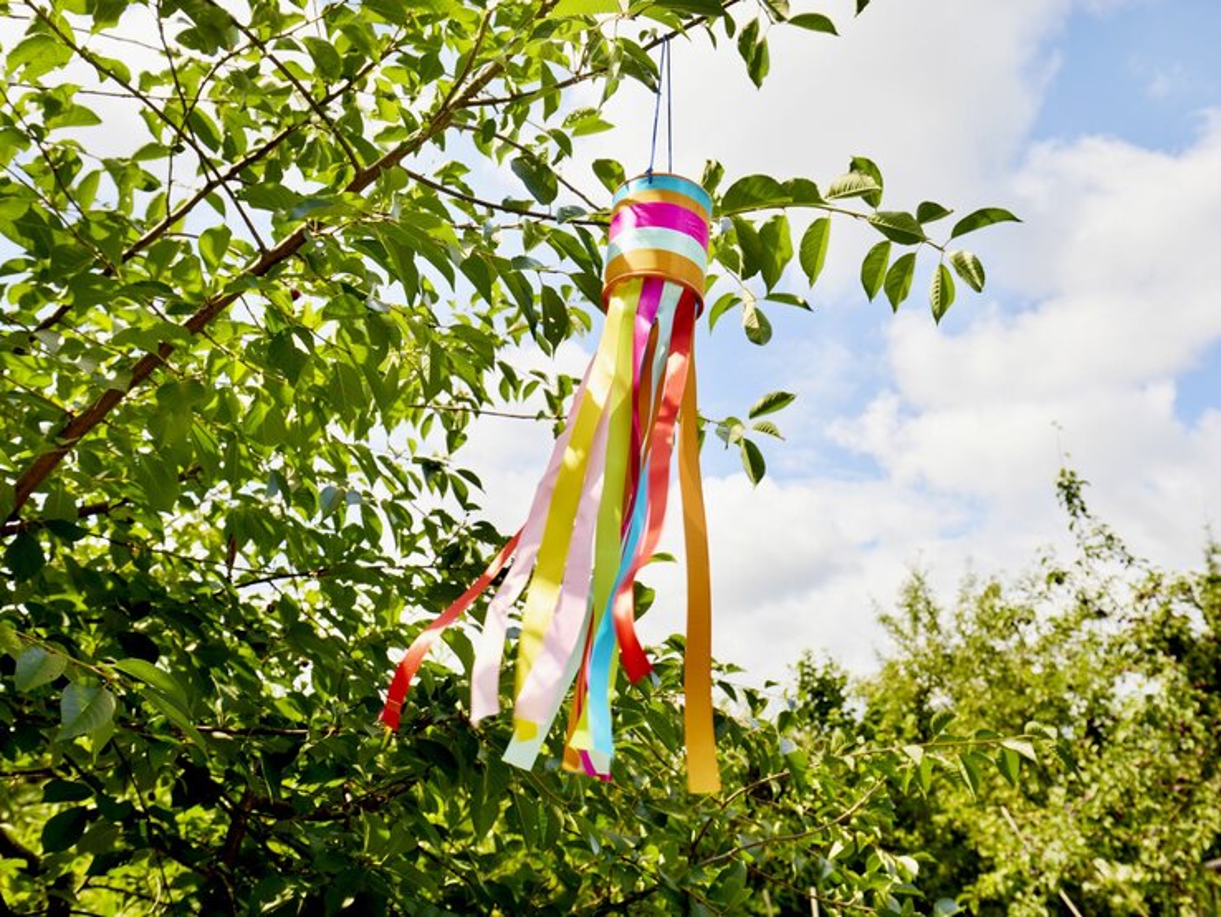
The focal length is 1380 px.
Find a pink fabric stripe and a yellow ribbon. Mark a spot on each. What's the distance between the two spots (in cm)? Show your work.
Pink fabric stripe: pixel (517, 581), depth: about 108.5 cm
Yellow ribbon: pixel (695, 604), depth: about 108.4 cm
Gap in the image plane: about 14.2 cm
Depth gap = 108.5 - 108.4 = 0.1 cm
Total distance = sqrt(gap in the image plane^2 + depth gap^2) = sqrt(14.2^2 + 0.1^2) = 14.2 cm
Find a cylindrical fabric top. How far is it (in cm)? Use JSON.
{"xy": [659, 232], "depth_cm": 116.9}
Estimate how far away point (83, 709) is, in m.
1.21
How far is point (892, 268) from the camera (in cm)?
135.8
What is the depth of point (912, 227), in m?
1.28
